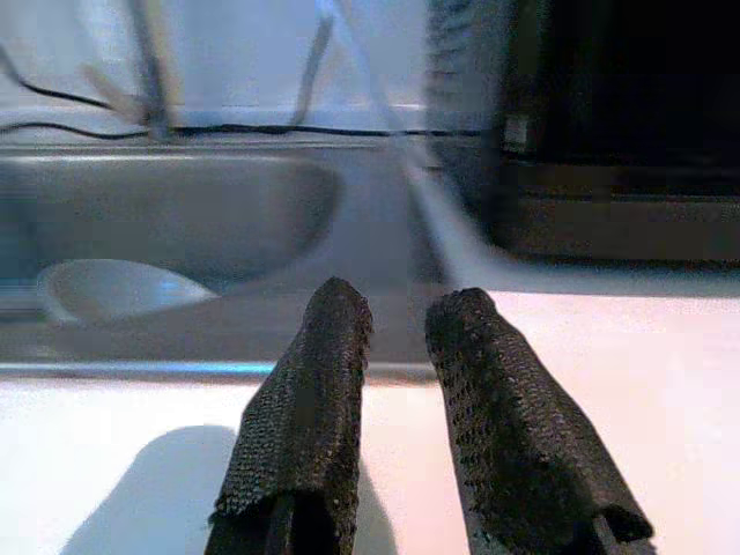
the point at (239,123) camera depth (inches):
22.4
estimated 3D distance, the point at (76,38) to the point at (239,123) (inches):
8.0
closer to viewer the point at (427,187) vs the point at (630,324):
point at (630,324)
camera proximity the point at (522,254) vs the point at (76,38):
point at (522,254)
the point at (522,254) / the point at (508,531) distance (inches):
7.1
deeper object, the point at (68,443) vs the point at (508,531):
point at (68,443)
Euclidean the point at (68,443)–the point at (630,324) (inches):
7.3
